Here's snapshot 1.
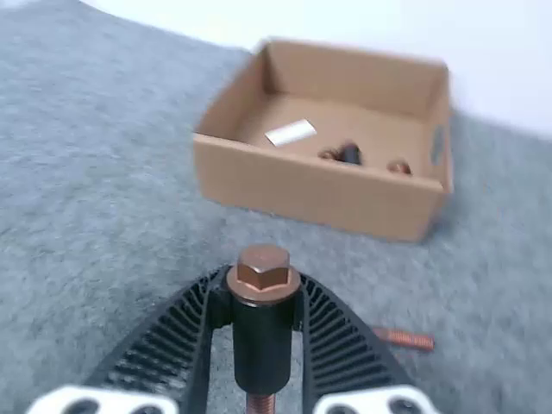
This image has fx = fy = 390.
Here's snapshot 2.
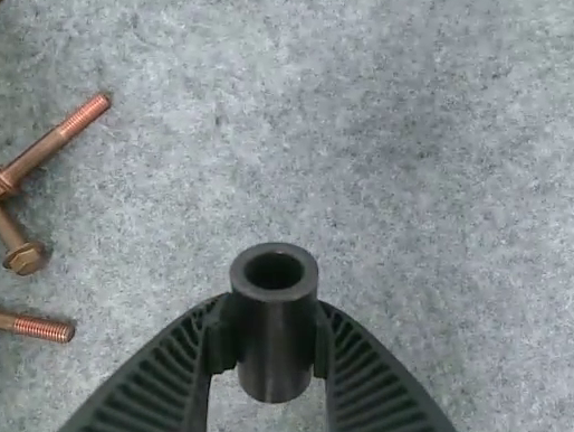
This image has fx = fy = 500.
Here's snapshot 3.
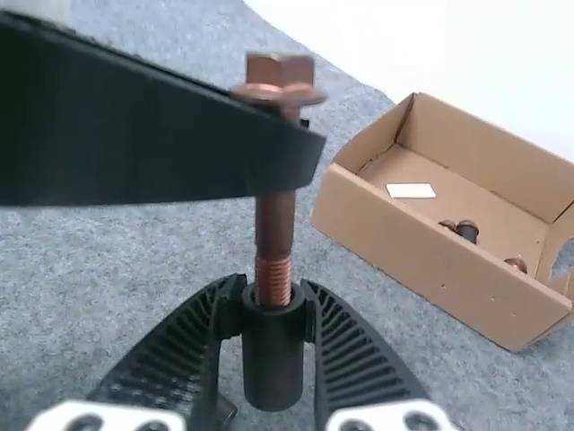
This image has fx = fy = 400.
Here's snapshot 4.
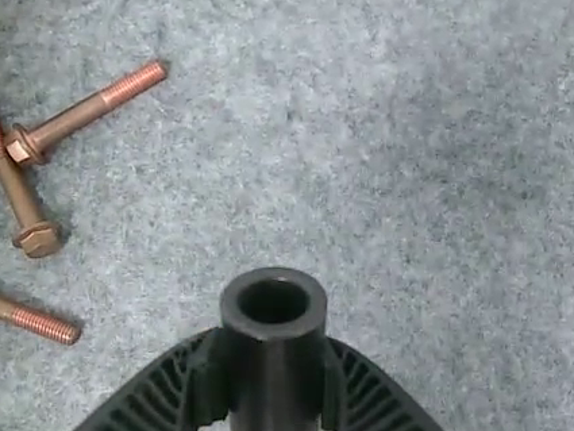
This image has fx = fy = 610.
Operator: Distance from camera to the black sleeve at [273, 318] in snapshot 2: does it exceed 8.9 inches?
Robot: no
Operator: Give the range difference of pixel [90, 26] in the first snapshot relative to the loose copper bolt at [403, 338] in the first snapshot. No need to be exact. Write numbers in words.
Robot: twelve inches
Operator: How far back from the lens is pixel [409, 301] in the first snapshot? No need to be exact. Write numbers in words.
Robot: eleven inches
